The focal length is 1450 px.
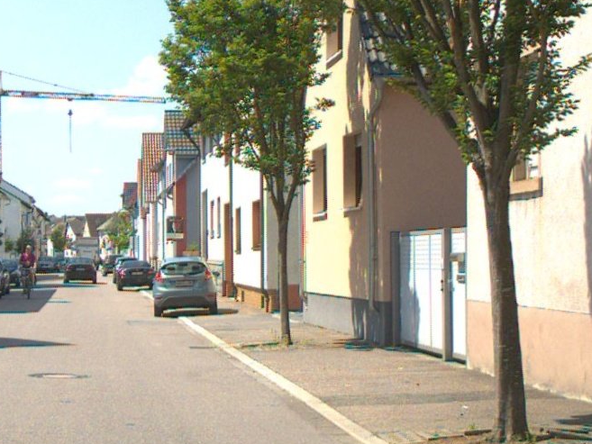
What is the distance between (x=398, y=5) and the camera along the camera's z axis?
42.9ft

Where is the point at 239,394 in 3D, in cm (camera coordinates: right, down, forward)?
(-63, 185, 1633)

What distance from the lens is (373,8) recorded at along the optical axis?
12.7 meters

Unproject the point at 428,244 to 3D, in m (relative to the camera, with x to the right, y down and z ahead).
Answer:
(1.94, 0.32, 22.00)

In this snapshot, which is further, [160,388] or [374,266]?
[374,266]

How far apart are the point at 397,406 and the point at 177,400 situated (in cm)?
242

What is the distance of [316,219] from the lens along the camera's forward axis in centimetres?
3019

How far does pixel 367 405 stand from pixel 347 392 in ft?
4.99

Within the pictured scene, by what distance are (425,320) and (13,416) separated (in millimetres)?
9739

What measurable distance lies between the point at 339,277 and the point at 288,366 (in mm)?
8122

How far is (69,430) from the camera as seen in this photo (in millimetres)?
12562

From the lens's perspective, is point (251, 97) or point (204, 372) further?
point (251, 97)

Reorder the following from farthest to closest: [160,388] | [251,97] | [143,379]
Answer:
[251,97] > [143,379] > [160,388]

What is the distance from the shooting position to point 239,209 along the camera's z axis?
45952 mm

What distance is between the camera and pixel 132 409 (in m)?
14.5

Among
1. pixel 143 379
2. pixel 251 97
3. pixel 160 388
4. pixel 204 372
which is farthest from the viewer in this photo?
pixel 251 97

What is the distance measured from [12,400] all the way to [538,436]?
5.97 meters

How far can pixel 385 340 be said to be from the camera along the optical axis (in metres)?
24.0

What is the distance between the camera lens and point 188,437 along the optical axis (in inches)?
484

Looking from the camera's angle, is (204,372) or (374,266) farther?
(374,266)

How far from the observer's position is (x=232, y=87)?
2367 centimetres

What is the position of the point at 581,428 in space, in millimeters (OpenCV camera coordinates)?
(2277, 1584, 12090)

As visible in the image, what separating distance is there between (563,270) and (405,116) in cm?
867
